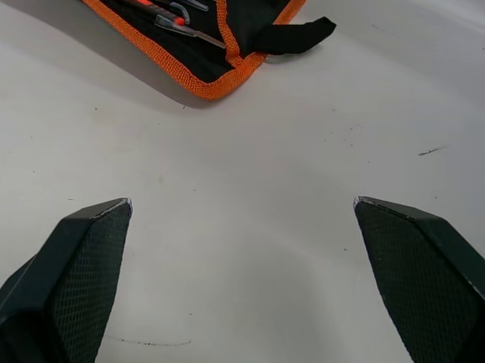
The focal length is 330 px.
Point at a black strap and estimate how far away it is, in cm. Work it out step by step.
Location: (276, 39)
Edges: (292, 24), (297, 53)
Size in the image = √((297 − 292)² + (53 − 24)²) = 29 px
Physical size ≈ 1.7 cm
Distance from the camera = focal length × physical size ÷ size in the image = 330 × 1.7 ÷ 29 = 19.3 cm
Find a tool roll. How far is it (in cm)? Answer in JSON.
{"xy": [239, 14], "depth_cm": 17.9}
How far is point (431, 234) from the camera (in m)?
0.069
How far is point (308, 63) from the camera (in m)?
0.210
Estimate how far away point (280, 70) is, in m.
0.203
